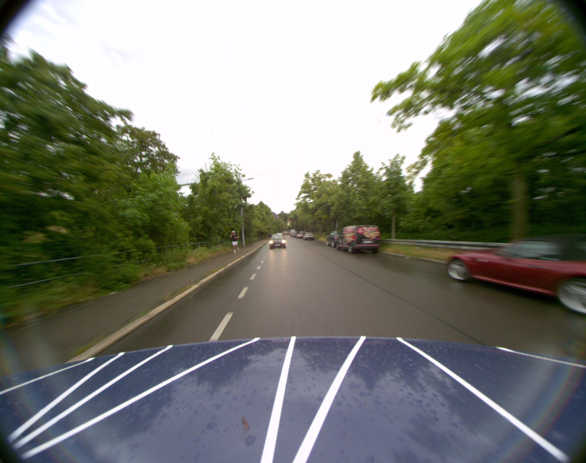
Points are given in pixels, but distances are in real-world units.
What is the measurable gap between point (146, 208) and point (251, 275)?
16.8ft

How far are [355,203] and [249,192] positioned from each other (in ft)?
47.9

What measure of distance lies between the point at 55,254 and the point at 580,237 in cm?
1669

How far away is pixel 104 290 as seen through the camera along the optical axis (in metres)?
5.65

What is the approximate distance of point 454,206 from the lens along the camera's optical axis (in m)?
14.1

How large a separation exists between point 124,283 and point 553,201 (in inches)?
727

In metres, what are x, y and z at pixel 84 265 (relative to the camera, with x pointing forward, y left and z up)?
(5.59, 5.68, -0.87)

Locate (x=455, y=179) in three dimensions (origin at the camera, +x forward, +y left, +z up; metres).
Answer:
(8.86, -6.96, 2.32)

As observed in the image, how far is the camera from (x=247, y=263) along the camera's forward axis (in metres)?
11.5

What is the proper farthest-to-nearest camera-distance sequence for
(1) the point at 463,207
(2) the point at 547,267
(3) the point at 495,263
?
1. (1) the point at 463,207
2. (3) the point at 495,263
3. (2) the point at 547,267

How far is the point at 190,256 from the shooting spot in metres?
12.0

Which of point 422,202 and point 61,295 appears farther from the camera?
point 422,202

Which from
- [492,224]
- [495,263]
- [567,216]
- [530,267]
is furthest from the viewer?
[492,224]

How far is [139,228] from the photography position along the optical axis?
7829 millimetres

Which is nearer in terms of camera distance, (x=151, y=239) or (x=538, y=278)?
(x=538, y=278)

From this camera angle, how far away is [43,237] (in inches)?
201

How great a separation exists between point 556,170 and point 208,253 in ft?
62.0

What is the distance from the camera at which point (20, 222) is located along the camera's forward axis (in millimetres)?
4433

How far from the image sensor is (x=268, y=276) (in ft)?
26.4

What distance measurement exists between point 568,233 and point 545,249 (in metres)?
7.11

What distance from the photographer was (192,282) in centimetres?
730

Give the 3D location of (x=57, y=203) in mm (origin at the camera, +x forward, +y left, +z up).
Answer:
(5035, 5778, 745)

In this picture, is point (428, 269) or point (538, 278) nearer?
point (538, 278)
